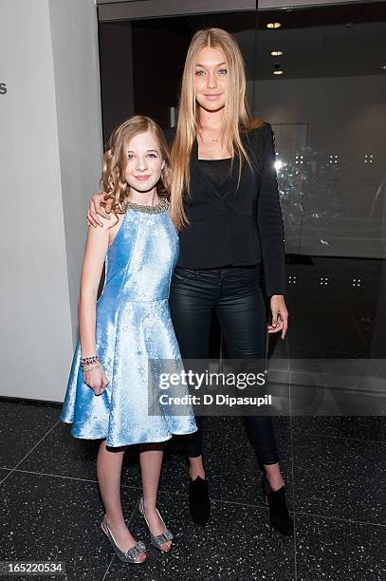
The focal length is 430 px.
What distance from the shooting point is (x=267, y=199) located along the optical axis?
1.64 meters

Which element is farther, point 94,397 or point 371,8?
point 371,8

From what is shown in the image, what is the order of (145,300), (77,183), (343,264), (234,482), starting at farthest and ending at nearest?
(343,264) → (77,183) → (234,482) → (145,300)

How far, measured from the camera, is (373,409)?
2.67m

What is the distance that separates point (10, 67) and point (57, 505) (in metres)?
2.10

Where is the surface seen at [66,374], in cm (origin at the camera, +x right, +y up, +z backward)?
(-76, -50, -258)

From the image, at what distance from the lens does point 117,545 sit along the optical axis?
62.9 inches

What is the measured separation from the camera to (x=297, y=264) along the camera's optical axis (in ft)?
9.37

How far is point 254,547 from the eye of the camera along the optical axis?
65.4 inches

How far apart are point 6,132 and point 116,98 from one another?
2.19 ft

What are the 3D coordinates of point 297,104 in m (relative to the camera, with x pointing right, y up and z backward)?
(0.62, 1.10, -2.55)

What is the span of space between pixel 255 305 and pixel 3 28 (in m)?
1.85

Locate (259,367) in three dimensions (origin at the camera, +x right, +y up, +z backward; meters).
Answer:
(0.28, -0.32, -1.78)

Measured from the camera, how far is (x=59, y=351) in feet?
8.32

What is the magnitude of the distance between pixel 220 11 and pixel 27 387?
2425 millimetres

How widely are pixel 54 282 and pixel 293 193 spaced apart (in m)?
1.55

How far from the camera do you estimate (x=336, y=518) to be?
181 centimetres

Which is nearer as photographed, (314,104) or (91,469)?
(91,469)

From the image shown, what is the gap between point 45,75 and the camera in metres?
2.14

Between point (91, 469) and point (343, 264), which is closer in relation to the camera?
point (91, 469)

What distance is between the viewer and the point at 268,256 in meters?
1.68

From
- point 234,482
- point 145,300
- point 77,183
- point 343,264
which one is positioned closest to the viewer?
point 145,300

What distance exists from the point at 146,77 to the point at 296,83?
86cm
